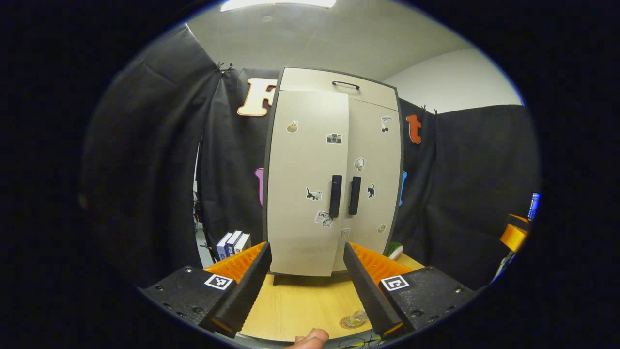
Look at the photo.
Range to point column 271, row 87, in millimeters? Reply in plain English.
Point column 271, row 87 has a depth from the camera of 755 mm.
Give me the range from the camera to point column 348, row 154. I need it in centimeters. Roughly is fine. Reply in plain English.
From the lens, point column 348, row 154 is about 49 cm away.
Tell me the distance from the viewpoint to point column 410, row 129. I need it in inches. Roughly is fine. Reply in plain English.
In camera coordinates, point column 410, row 129 has a depth of 34 in.
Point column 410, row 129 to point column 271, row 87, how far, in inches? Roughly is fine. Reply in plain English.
Measured in 3D, the distance from point column 410, row 129 to point column 271, row 87 is 37 in.
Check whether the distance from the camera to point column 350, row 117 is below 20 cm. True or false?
false
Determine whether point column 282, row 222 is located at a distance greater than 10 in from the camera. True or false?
true
